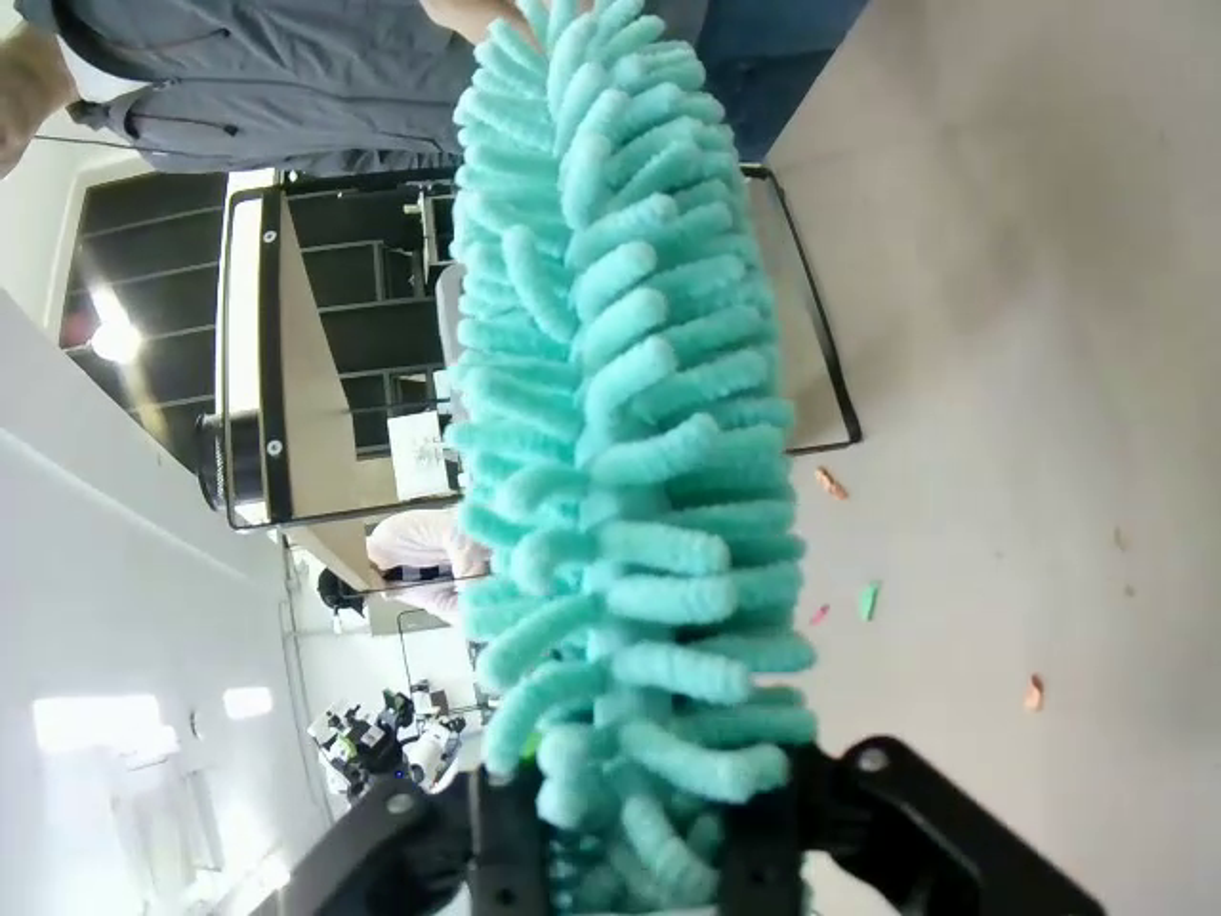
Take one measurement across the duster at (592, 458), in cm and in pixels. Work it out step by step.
Physical size ≈ 5.5 cm
Opposite edges: (465, 470), (784, 441)
Apparent size = √((784 - 465)² + (470 - 441)²) = 320 px
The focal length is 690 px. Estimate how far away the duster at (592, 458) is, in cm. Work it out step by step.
Distance from the camera = focal length × physical size / apparent size = 690 × 5.5 / 320 = 11.9 cm
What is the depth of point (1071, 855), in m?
0.252
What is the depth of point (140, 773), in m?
2.367
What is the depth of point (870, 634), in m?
0.418
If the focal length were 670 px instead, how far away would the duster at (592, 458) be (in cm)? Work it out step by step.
Distance from the camera = focal length × physical size / apparent size = 670 × 5.5 / 320 = 11.5 cm
